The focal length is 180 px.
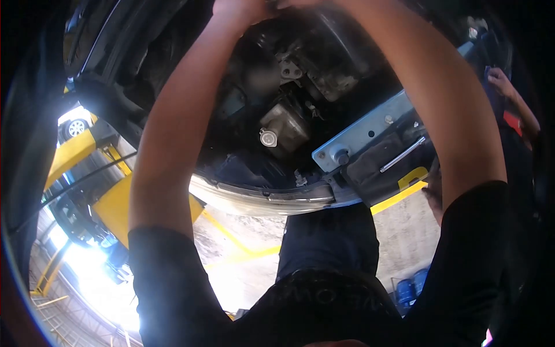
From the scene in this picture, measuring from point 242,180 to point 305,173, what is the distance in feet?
0.684

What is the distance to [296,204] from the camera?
49.2 centimetres

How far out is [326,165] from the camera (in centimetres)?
42.5

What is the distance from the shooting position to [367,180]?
1.354 ft

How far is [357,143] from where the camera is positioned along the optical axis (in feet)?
1.225

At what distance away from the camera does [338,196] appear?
0.467m

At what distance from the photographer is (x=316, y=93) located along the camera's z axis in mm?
486

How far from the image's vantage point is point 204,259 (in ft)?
8.431

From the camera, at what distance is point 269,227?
5.889 feet

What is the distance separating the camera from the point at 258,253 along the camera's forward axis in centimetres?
211.1

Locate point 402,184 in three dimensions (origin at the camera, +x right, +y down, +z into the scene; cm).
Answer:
(34.1, 2.0, 38.2)

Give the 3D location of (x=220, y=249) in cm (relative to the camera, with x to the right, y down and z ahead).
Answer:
(-74.6, 101.7, 226.3)

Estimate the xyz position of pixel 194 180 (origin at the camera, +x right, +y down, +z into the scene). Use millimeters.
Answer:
(-197, 9, 413)
